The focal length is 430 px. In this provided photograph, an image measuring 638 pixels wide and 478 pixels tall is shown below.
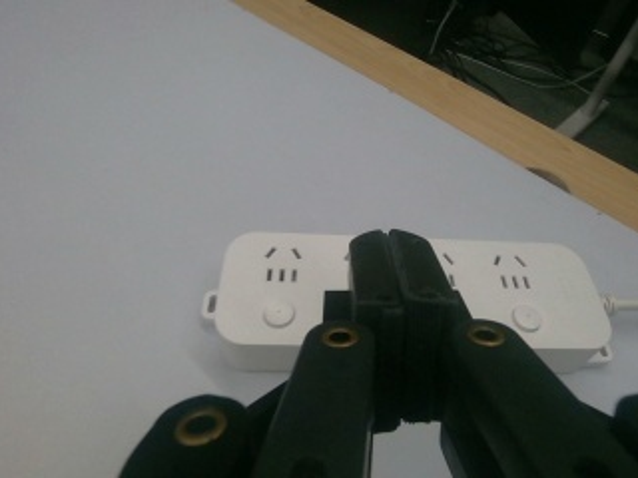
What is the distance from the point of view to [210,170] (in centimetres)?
31.4

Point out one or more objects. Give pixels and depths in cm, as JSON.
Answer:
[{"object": "power strip", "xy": [286, 289], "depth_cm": 21.9}]

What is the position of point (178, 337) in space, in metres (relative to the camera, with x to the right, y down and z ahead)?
(-0.075, 0.053, 0.235)

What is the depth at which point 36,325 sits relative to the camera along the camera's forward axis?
235mm

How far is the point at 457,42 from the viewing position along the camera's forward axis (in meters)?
1.754

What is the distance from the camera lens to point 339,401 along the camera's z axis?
5.8 cm

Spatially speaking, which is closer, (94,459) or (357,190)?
(94,459)

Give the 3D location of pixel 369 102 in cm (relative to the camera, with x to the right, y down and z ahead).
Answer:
(4.5, -11.9, 37.6)

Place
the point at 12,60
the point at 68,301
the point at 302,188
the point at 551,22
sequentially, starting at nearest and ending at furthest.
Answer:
the point at 68,301, the point at 302,188, the point at 12,60, the point at 551,22

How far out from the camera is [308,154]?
13.00 inches

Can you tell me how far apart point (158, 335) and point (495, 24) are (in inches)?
79.38

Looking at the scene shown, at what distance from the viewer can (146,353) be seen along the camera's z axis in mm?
229

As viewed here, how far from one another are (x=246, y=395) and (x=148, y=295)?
8.2cm

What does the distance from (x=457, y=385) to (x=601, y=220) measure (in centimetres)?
30.1

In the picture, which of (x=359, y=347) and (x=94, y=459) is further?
(x=94, y=459)

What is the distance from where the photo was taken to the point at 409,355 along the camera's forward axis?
76 mm

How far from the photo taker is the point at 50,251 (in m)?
0.264

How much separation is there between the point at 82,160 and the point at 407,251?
293mm
